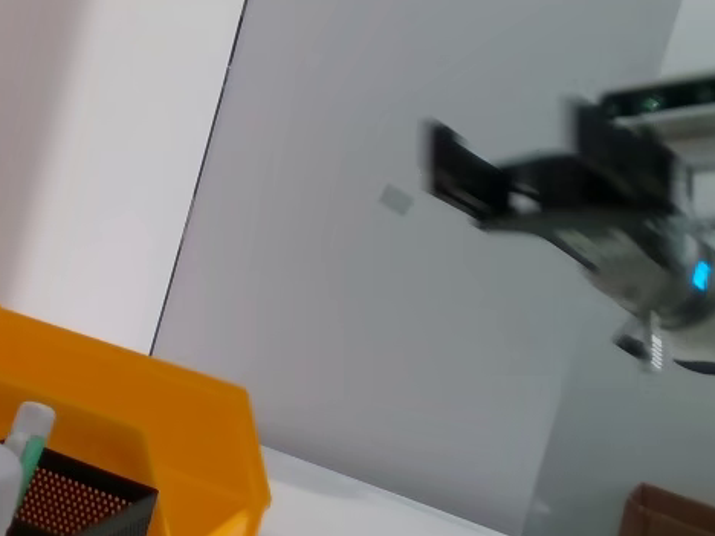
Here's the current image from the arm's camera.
[request] what depth is the spot at (518, 338) at
In metres, please. Answer in a sentence.
[reply] The spot at (518, 338) has a depth from the camera of 0.864 meters.
[request] whats closer to the camera the spot at (410, 530) or the spot at (433, 26)
Answer in a sentence.
[reply] For the spot at (410, 530) versus the spot at (433, 26), closer to the camera is the spot at (410, 530).
[request] Along the camera's optical axis, how much farther is the spot at (592, 483) than the spot at (317, 220) (metres)? Answer in a sentence.
[reply] Taking the spot at (317, 220) as the reference, the spot at (592, 483) is farther away by 1.748 meters.
[request] What is the depth value of the spot at (278, 452) (metres)? Tell me briefly.
[reply] The depth of the spot at (278, 452) is 0.874 meters.
[request] How far does the camera sit from the spot at (402, 303) (metres)? Answer in a sentence.
[reply] From where the picture was taken, the spot at (402, 303) is about 0.887 meters away.
[request] Find the real distance, not the image one, between the spot at (402, 303) and the spot at (592, 483). In metres, please. Answer in a sentence.
[reply] Measured in 3D, the distance from the spot at (402, 303) to the spot at (592, 483) is 1.964 meters.
[request] How far off is the spot at (278, 452) from the spot at (518, 338) (metres)? Answer in a sentence.
[reply] Going straight from the spot at (518, 338) to the spot at (278, 452) covers 0.249 meters.
